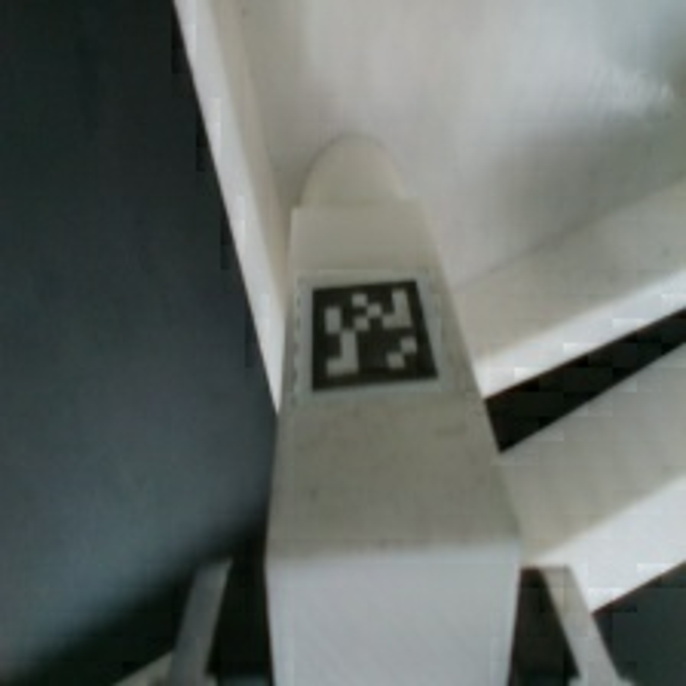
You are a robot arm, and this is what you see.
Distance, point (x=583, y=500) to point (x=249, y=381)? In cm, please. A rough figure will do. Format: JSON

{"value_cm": 11}

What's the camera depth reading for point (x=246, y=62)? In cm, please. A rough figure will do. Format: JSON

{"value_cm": 13}

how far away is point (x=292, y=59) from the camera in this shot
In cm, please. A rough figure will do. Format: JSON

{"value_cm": 13}

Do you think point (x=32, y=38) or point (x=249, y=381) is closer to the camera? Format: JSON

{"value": "point (x=32, y=38)"}

